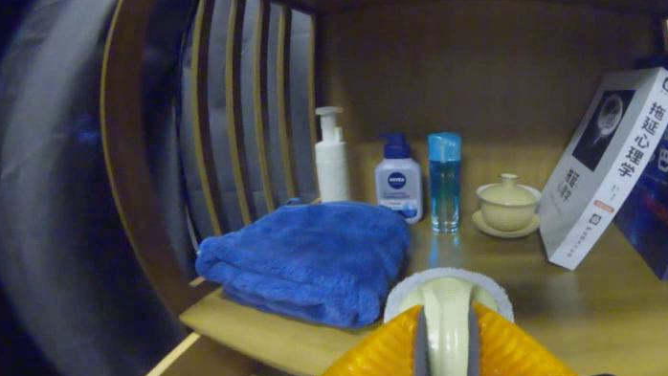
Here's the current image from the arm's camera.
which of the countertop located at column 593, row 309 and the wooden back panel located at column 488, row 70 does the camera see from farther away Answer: the wooden back panel
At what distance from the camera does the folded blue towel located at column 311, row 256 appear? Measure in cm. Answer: about 24.8cm
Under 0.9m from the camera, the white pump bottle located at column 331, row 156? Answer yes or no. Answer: yes
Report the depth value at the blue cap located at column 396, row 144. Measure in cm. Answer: about 38.7cm
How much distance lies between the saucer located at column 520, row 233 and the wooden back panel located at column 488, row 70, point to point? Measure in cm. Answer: about 25.8cm
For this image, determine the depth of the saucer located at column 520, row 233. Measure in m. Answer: about 0.307m
